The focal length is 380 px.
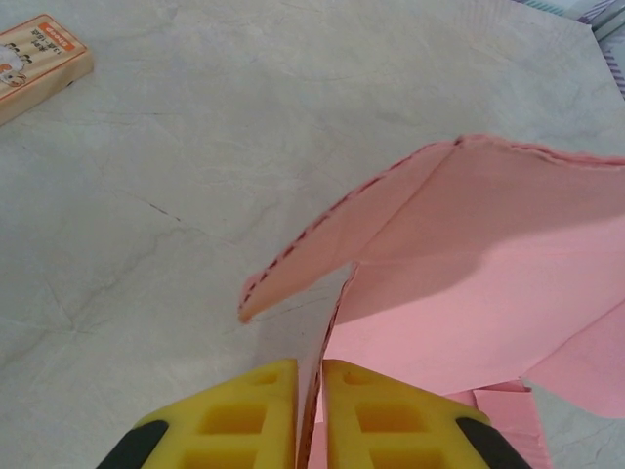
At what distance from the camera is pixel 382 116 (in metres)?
0.295

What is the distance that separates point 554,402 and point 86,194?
0.334 metres

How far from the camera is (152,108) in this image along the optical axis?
217mm

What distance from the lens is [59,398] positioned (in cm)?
15.8

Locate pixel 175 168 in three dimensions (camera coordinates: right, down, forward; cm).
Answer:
(-7.3, -3.7, 21.2)

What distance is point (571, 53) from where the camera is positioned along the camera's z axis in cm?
48.1

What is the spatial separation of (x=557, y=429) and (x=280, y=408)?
293 mm

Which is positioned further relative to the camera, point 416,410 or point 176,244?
point 176,244

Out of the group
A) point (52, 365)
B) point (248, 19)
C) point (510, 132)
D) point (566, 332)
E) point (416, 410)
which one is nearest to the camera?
point (416, 410)

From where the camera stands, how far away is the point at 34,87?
0.596ft

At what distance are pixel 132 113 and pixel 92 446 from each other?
164mm

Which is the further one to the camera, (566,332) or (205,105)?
(205,105)

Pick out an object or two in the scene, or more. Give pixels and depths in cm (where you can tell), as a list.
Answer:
- curled pink panel [469,254]
- carton [34,57]: 18.3 cm

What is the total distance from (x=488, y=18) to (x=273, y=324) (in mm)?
419

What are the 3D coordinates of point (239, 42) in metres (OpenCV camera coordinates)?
(-0.046, -0.131, 0.259)

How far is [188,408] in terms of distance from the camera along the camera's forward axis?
0.221 ft

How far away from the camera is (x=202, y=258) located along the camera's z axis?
20.2cm

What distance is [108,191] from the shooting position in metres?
0.193
